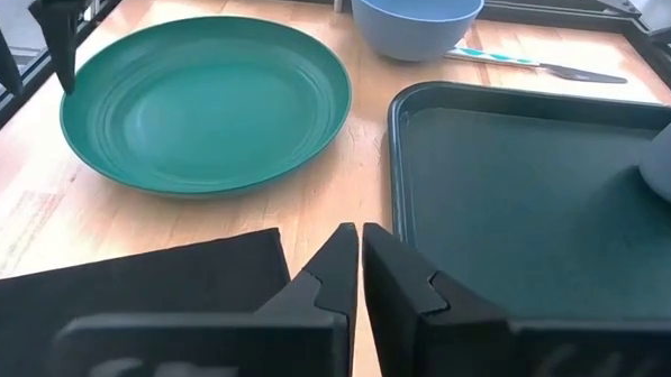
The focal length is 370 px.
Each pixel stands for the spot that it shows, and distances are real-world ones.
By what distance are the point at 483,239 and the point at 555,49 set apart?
350 millimetres

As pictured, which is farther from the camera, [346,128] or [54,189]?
[346,128]

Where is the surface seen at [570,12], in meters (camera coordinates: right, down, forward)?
(0.333, -0.250, 0.519)

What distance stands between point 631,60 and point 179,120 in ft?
1.864

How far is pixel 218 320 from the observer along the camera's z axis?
0.034m

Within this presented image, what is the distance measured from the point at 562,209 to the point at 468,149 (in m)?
0.094

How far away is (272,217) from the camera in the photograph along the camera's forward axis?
285 mm

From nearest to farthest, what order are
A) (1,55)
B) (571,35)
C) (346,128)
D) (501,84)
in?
(1,55) < (346,128) < (501,84) < (571,35)

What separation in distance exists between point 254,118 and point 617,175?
0.347m

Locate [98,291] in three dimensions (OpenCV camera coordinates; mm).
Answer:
(-154, 67, 232)

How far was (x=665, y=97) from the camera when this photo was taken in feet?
1.436

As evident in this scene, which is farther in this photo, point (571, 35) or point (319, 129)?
point (571, 35)

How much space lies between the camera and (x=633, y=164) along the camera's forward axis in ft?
1.171

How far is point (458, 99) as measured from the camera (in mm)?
382

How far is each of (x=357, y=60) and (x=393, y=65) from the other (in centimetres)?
4.3

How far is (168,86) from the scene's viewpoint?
1.202ft

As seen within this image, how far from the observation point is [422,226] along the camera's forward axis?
0.290 meters

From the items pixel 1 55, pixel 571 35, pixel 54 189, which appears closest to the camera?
pixel 1 55

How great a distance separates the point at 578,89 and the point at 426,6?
0.681ft

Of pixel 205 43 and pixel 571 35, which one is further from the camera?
pixel 571 35

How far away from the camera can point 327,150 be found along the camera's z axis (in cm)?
33.6

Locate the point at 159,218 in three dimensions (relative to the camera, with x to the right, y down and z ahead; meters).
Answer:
(-0.135, 0.023, 0.275)

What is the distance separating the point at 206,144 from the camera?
0.325 m
